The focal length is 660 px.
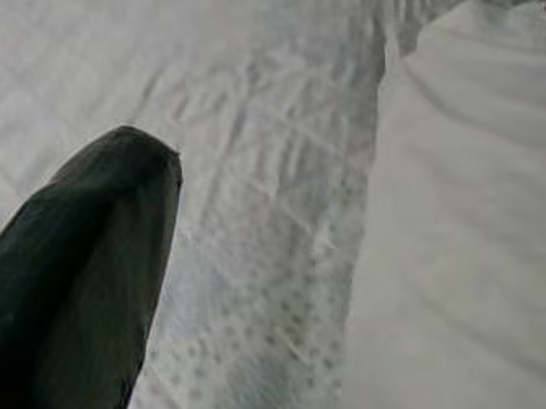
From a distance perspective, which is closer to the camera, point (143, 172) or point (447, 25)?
point (143, 172)

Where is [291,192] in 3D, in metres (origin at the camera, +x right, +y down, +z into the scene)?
(0.022, -0.013, 0.694)

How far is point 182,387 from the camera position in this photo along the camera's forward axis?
0.54 meters

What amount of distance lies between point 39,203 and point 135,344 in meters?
0.02

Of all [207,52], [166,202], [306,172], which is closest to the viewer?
[166,202]

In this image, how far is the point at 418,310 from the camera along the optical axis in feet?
1.27

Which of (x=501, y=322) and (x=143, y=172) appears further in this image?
(x=501, y=322)

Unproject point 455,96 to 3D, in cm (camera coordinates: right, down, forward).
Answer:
(14.8, -8.6, 51.6)

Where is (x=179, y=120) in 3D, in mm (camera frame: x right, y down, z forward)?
(-113, -104, 829)

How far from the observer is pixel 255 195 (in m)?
0.70

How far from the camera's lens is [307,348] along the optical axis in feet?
1.81

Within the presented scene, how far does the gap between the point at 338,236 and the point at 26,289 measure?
1.901 feet

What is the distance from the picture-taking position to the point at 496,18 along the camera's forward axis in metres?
0.62

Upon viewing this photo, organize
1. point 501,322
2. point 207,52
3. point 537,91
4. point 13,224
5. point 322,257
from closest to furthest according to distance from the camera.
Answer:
point 13,224, point 501,322, point 537,91, point 322,257, point 207,52

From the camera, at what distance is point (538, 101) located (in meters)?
0.47

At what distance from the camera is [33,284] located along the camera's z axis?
0.217ft

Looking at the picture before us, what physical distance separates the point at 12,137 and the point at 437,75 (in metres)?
0.56

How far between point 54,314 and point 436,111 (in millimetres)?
479

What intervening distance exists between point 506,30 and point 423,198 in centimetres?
23.5

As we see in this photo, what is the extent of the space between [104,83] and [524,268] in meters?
0.70

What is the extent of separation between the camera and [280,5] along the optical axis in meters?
1.03

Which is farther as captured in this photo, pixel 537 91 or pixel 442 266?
pixel 537 91

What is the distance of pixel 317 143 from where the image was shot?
74.8 centimetres
